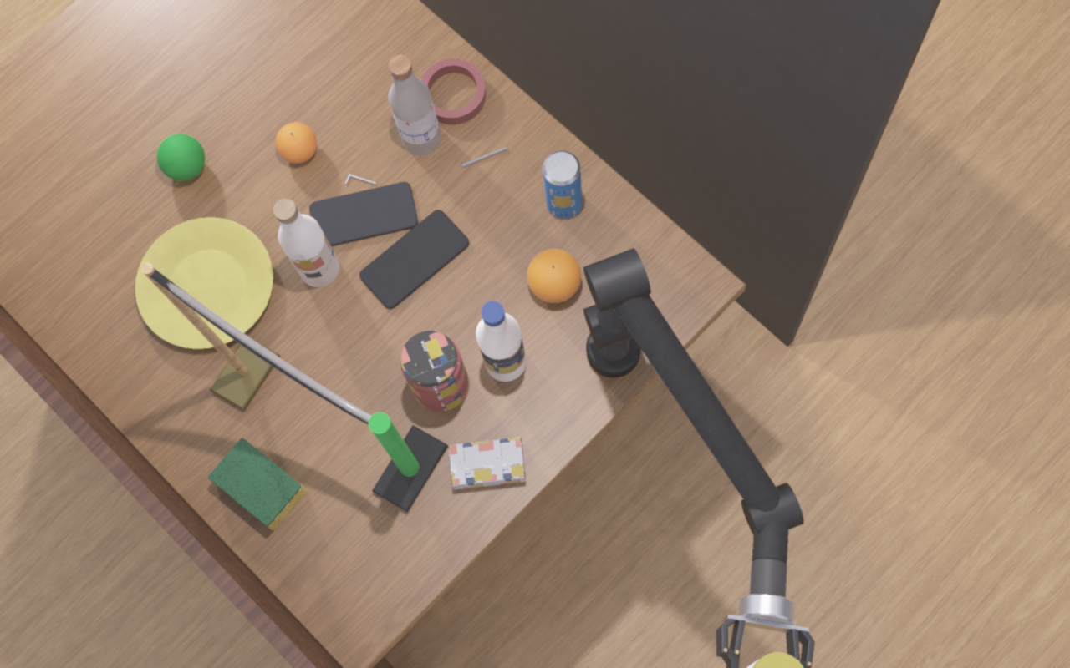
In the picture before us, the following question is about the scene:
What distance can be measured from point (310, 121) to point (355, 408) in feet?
1.991

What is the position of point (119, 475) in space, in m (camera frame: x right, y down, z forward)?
(-0.521, 0.178, 1.749)

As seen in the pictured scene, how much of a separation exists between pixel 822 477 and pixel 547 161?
3.763 ft

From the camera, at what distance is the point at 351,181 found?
210.1 cm

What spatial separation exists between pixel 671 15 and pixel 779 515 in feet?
2.589

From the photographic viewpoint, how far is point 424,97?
77.48 inches

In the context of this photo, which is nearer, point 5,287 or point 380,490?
point 380,490

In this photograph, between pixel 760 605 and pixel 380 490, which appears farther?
pixel 380 490

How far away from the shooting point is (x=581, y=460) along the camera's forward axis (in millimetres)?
2832

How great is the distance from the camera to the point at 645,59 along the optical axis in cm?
232.0

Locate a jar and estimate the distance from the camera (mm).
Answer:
(435,371), 1857 mm

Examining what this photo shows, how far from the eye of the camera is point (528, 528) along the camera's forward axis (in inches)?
110.11

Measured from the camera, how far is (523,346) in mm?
1943

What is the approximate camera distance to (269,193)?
2102 mm

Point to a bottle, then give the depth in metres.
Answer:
(413, 108), 1.967 metres

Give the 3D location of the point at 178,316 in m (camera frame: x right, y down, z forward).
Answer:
(-0.524, -0.025, 2.045)

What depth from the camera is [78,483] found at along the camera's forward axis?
2.873m

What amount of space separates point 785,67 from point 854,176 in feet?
0.683

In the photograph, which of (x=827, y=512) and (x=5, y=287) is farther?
(x=827, y=512)
